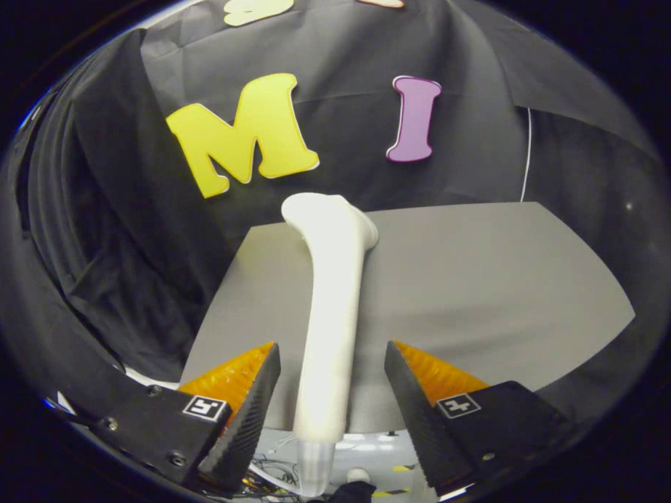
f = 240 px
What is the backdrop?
The backdrop is black fabric with some creases.
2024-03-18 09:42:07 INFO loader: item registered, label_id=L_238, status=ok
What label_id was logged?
L_238
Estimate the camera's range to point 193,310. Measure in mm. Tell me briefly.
In camera coordinates, point 193,310 has a depth of 216 millimetres.
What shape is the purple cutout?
It is shaped like a capital letter I.
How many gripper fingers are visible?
Two gripper fingers are visible.
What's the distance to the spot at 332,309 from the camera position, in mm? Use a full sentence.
In camera coordinates, the spot at 332,309 has a depth of 159 millimetres.
